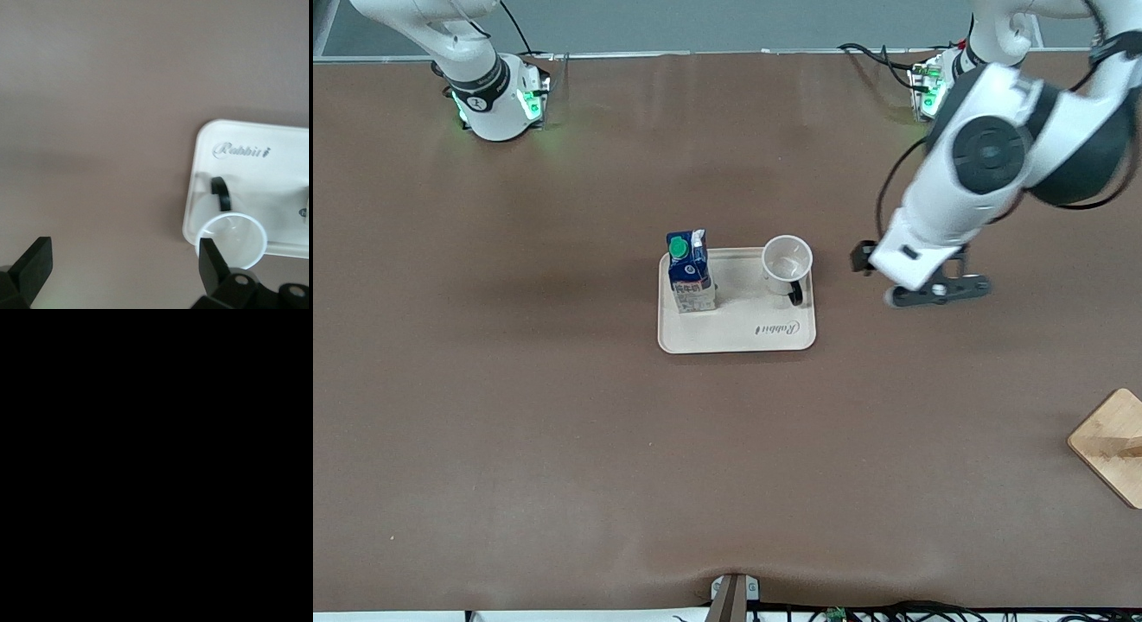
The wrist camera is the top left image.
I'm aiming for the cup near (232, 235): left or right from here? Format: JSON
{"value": "right"}

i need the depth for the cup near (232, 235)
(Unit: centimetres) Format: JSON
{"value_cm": 42.8}

